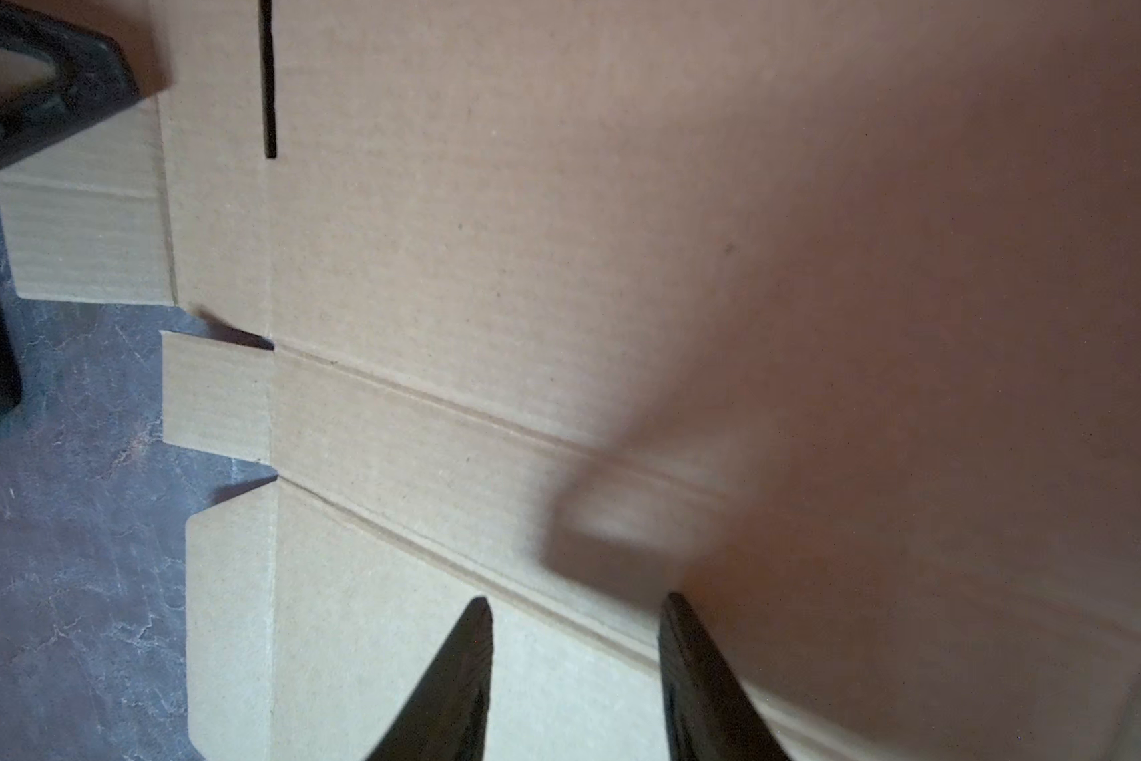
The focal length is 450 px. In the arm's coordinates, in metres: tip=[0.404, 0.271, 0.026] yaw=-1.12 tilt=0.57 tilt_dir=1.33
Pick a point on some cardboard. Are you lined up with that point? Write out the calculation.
Cardboard: pixel (726, 290)
Where the gripper would land: (584, 596)
Gap right in the image ~ 0.029 m
Gap up in the image ~ 0.065 m
Image right, in the arm's axes = (cos(yaw), sin(yaw)) = (cos(-1.12), sin(-1.12)) = (0.436, -0.900)
Image up, in the arm's axes = (-sin(yaw), cos(yaw)) = (0.900, 0.436)
Move = gap right * image right + gap up * image up = 0.029 * (0.436, -0.900) + 0.065 * (0.900, 0.436) = (0.071, 0.002) m
Goal = tip + move = (0.404, 0.271) + (0.071, 0.002) = (0.475, 0.273) m
Distance to move = sqrt(0.071**2 + 0.002**2) = 0.071 m
Lined up (within 0.02 m)? 0.071 >= 0.02, so no
